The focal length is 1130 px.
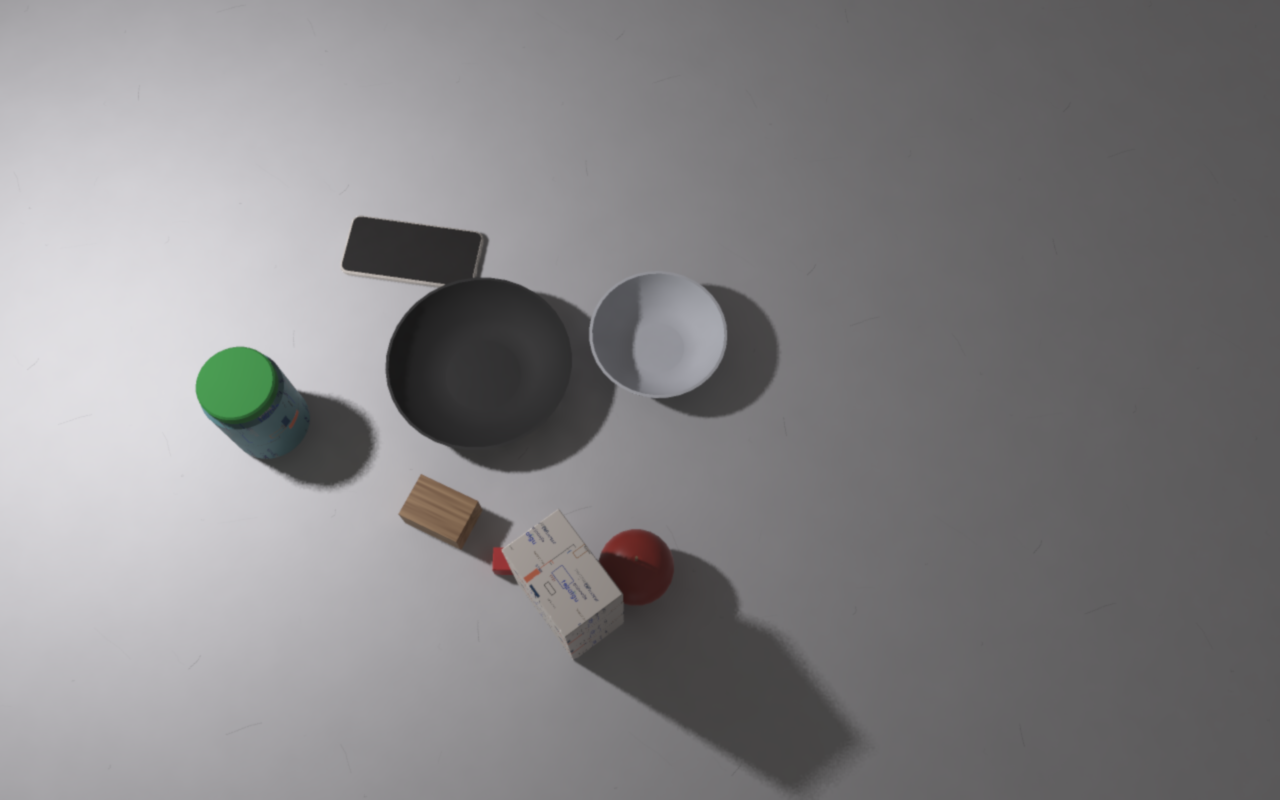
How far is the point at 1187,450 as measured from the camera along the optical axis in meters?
1.181

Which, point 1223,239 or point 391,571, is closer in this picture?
point 391,571

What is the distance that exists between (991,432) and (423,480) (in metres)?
0.590

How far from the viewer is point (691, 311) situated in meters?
1.214

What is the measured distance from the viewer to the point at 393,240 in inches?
49.13

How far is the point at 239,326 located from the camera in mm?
1220

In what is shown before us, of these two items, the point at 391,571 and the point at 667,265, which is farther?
the point at 667,265

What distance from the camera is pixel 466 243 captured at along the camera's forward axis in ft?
4.093

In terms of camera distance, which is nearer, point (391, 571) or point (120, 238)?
point (391, 571)

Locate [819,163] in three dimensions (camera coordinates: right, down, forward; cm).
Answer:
(20.6, -27.1, 129.6)

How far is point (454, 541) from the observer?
43.51 inches

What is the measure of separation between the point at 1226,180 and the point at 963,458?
0.473 metres

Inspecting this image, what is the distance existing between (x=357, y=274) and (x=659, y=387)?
35.5cm

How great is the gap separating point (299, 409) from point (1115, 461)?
84.2cm

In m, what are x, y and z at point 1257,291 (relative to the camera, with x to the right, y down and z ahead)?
(0.681, -0.120, 1.246)

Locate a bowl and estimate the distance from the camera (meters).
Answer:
(478, 363), 1.203 meters

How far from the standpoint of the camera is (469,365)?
120.2 centimetres

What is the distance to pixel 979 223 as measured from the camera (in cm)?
127.1
